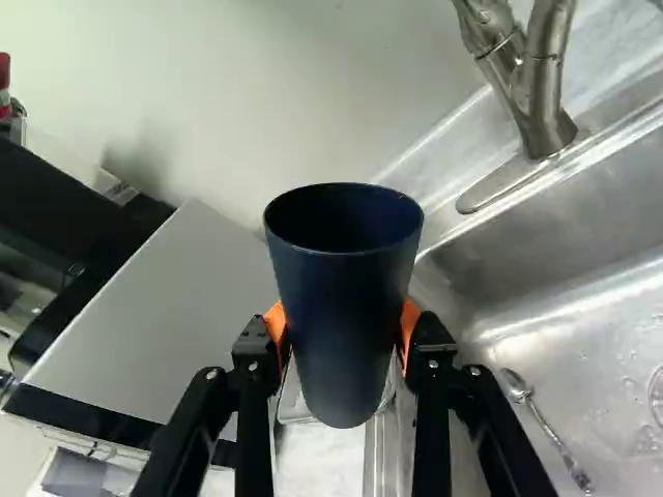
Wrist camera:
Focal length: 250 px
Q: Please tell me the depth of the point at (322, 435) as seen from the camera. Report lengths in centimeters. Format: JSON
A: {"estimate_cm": 38.3}
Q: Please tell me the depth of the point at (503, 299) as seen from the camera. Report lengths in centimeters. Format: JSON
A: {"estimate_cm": 40.7}
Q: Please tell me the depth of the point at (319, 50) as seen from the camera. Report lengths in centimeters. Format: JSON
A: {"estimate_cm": 35.1}
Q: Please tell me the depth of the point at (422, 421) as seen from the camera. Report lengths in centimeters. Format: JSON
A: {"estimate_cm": 9.7}
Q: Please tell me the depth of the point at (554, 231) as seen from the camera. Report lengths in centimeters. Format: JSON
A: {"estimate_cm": 32.5}
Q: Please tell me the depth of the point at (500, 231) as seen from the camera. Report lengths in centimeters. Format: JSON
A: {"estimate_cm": 34.3}
